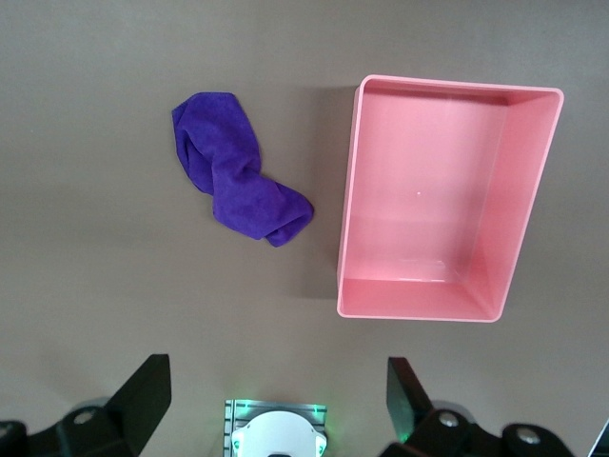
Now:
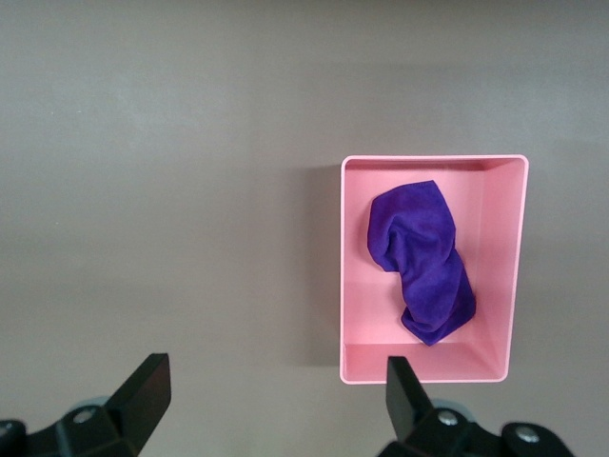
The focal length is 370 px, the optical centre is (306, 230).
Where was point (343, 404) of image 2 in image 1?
[334, 335]
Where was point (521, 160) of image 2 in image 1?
[557, 95]
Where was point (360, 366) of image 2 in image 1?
[358, 300]
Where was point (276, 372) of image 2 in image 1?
[269, 302]
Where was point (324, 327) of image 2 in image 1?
[321, 260]
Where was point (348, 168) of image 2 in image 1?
[365, 90]
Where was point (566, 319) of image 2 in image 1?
[561, 266]
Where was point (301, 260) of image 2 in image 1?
[303, 190]
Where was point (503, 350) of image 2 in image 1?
[501, 293]
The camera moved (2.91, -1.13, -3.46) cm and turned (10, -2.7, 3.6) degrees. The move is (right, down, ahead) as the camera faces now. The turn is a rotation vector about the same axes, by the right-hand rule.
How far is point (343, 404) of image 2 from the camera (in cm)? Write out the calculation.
Match in image 1: (334, 335)
Lens distortion: small
Without the rotation = (334, 335) rotated by (-10, 2.7, -3.6) degrees = (363, 407)
Disparity in x = 363 − 343 = 20 px
Pixels from centre = 363 − 306 = 57 px
Depth = (focal length × move right − pixels from centre × move ahead) / disparity = (370 × 2.91 − 57 × (-3.46)) / 20 = (1076.7 − (-197.22)) / 20 = 1273.92 / 20 = 63.7 cm
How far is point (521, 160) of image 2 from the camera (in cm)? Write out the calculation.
Match in image 1: (557, 95)
Lens distortion: small
Without the rotation = (557, 95) rotated by (-10, 2.7, -3.6) degrees = (563, 146)
Disparity in x = 563 − 521 = 42 px
Pixels from centre = 563 − 306 = 257 px
Depth = (focal length × move right − pixels from centre × move ahead) / disparity = (370 × 2.91 − 257 × (-3.46)) / 42 = (1076.7 − (-889.22)) / 42 = 1965.92 / 42 = 46.8 cm
